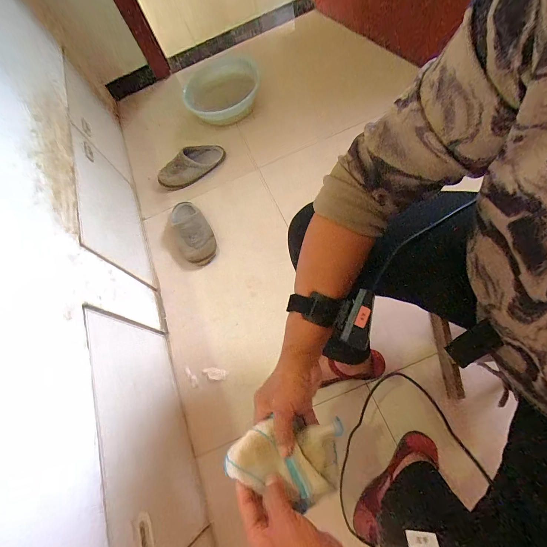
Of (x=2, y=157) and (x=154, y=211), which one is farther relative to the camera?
(x=154, y=211)

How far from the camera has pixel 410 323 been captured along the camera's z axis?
72.5 centimetres

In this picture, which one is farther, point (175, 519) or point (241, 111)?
point (241, 111)

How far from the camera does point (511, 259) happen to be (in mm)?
243

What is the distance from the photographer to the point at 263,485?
31.6cm

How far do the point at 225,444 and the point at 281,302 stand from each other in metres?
0.388

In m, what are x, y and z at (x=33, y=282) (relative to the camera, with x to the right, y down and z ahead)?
(-0.448, 0.016, 0.529)

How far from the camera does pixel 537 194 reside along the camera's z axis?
0.636ft

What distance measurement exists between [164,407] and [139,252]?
0.714 m

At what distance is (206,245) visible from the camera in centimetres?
89.0

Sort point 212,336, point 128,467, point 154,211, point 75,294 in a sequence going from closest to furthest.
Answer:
point 128,467
point 75,294
point 212,336
point 154,211

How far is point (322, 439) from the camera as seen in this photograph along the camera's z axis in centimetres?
33.8

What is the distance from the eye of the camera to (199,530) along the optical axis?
582mm

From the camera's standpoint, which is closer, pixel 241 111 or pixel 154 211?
pixel 154 211

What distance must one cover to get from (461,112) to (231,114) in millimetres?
1062

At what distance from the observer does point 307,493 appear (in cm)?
31.2

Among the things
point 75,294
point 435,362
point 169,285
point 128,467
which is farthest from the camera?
point 169,285

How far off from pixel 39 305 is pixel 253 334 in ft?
1.586

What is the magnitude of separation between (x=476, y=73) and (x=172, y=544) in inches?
29.89

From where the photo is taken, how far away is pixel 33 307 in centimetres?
52.7

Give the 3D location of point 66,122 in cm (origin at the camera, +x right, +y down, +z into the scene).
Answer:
(-58.2, -42.5, 79.5)

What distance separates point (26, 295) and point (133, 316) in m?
0.230

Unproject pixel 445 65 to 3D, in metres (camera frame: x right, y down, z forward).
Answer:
(0.125, -0.151, 0.206)
